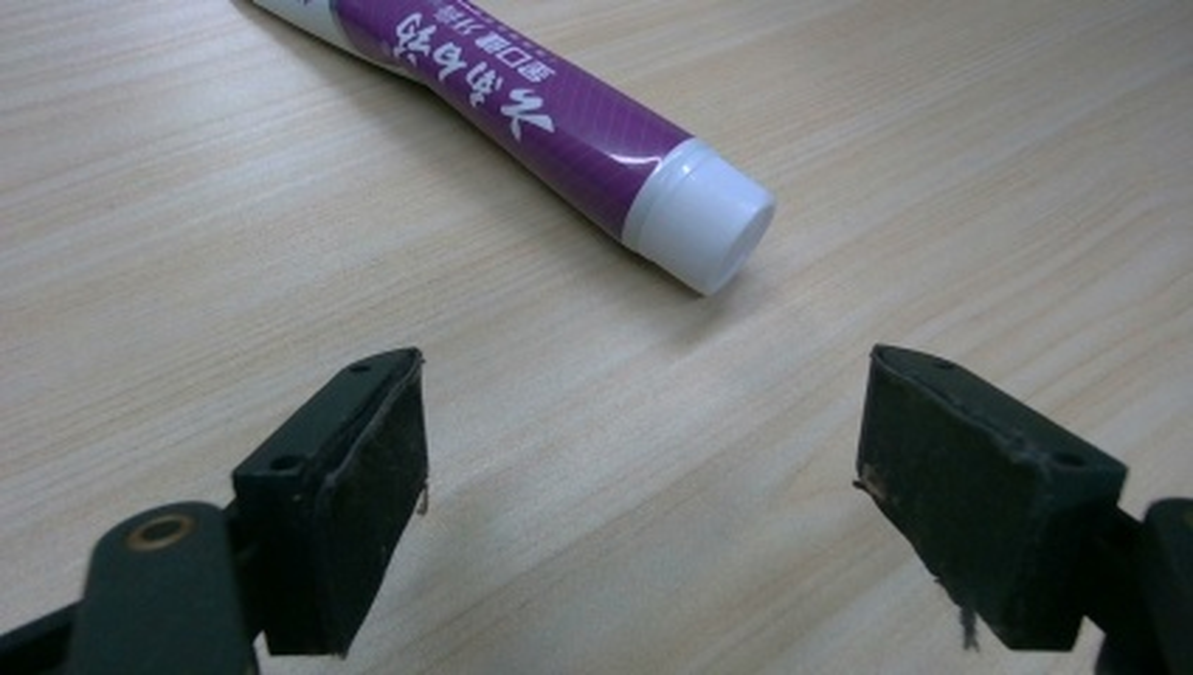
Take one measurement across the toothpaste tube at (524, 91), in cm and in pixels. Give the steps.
Real span ~ 2.5 cm
Endpoints: (493, 140), (550, 53)
Span in pixels = sqrt((550 - 493)**2 + (140 - 53)**2) = 104 px
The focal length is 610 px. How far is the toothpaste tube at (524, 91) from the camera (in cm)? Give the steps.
Distance from the camera = focal length * real span / span in pixels = 610 * 2.5 / 104 = 14.7 cm
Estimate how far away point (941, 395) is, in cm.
7.8
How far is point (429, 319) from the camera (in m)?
0.14
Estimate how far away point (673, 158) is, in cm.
13.2
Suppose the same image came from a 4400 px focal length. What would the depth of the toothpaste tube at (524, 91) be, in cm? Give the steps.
Distance from the camera = focal length * real span / span in pixels = 4400 * 2.5 / 104 = 105.8 cm
